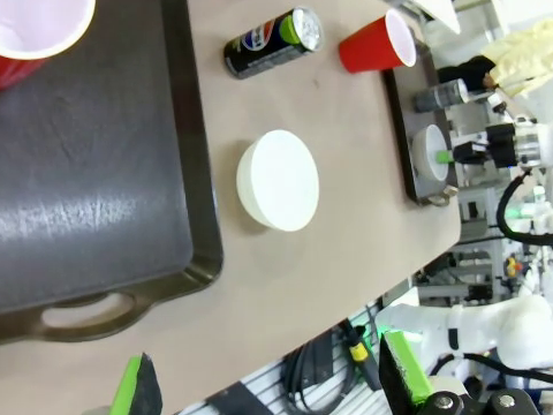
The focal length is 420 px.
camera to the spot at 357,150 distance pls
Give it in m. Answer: 0.68 m.
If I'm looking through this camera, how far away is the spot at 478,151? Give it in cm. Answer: 78 cm.
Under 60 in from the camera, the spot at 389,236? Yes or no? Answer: Yes.
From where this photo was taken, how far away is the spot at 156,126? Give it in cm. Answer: 39 cm.
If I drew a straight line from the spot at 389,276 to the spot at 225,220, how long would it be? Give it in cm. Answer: 39 cm.
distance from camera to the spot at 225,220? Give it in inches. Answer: 18 in.
